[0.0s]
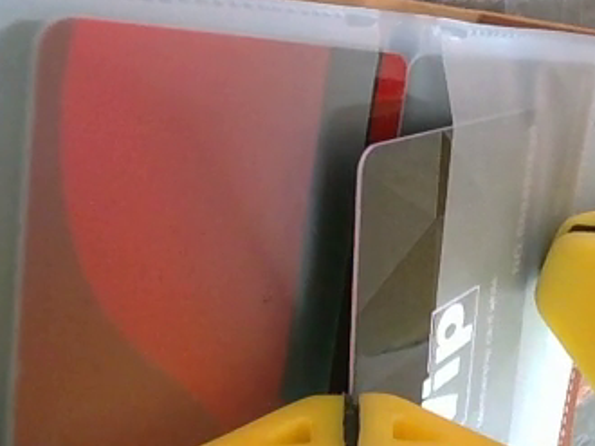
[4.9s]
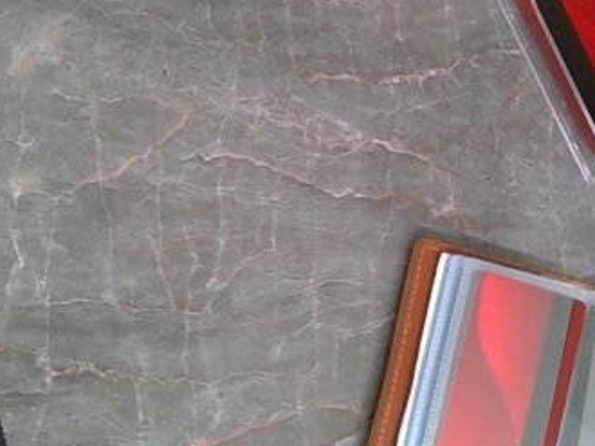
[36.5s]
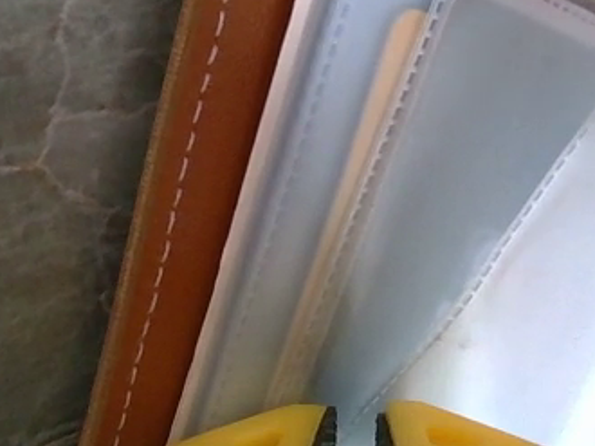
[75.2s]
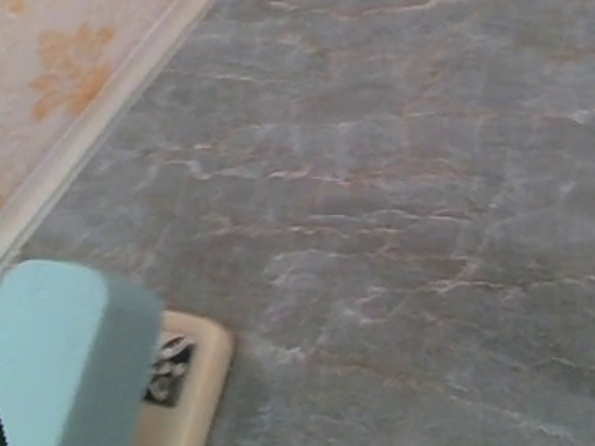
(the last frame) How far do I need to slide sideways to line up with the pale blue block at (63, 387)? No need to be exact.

left 0.06 m

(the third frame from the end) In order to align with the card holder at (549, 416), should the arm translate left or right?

right

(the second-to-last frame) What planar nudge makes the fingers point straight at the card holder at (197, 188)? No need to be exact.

left 0.02 m; up 0.04 m

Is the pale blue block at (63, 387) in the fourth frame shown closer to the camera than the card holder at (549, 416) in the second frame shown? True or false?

true

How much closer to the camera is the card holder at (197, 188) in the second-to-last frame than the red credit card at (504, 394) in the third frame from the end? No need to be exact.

0.19 m

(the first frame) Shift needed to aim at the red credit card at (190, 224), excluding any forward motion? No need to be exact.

left 0.02 m; up 0.03 m

